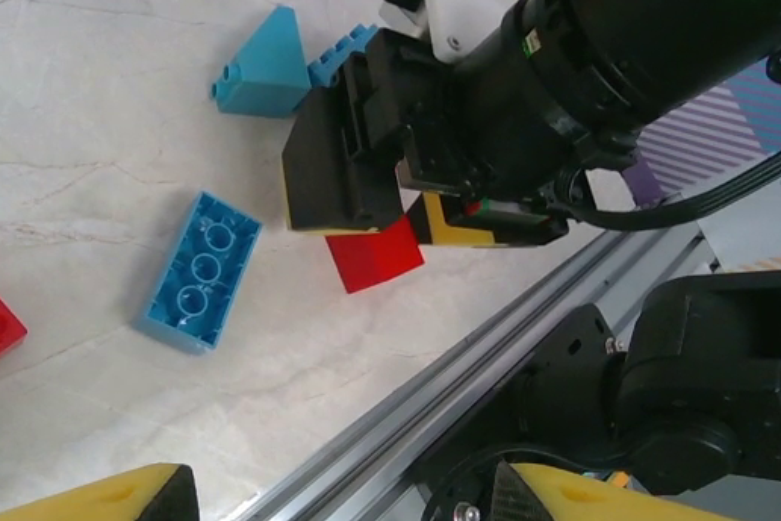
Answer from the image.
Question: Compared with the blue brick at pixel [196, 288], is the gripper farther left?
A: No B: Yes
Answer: A

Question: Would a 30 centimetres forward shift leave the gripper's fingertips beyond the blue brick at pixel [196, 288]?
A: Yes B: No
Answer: A

